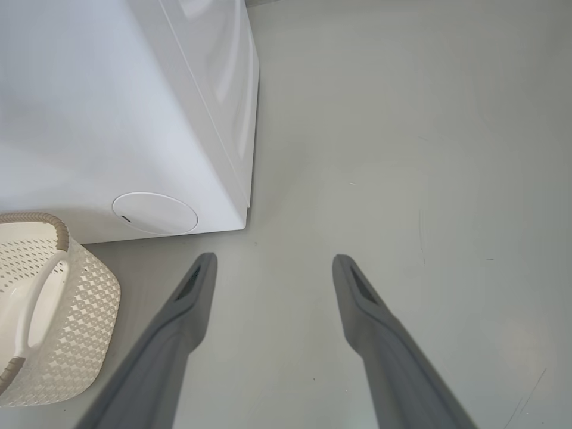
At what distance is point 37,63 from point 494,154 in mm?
532

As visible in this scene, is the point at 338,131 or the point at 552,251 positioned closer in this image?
the point at 552,251

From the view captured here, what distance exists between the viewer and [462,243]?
0.37m

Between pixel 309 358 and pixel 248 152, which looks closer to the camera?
pixel 309 358

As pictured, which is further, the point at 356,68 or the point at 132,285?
the point at 356,68

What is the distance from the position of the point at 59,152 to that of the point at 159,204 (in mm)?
122

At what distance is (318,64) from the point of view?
1.955 feet

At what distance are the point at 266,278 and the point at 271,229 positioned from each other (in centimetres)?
7.3

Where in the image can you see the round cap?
(155, 213)

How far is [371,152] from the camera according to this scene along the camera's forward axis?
0.47 metres

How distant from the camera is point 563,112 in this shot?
0.44m

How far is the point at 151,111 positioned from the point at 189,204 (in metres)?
0.15

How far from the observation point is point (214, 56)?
321mm

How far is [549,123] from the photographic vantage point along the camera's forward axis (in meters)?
0.44

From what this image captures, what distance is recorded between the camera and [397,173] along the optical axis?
43.9 centimetres

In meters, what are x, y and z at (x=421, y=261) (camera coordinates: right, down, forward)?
(0.166, 0.057, 0.371)

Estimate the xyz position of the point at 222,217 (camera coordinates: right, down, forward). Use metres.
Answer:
(-0.086, 0.003, 0.393)

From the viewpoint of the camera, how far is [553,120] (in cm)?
44.0
